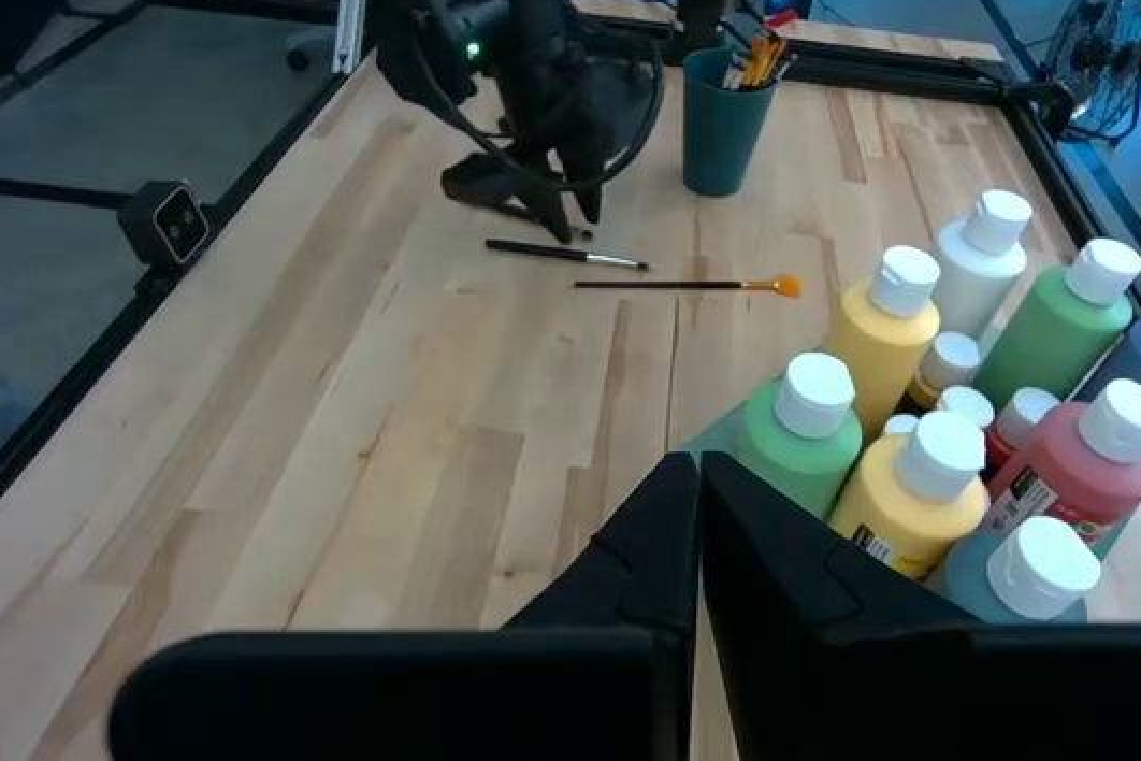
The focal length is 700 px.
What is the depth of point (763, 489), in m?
0.090
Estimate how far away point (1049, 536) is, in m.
0.227
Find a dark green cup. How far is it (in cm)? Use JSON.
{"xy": [723, 115], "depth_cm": 56.3}
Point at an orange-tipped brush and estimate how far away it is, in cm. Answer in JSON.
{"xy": [785, 284], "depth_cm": 55.8}
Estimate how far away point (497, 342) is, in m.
0.489
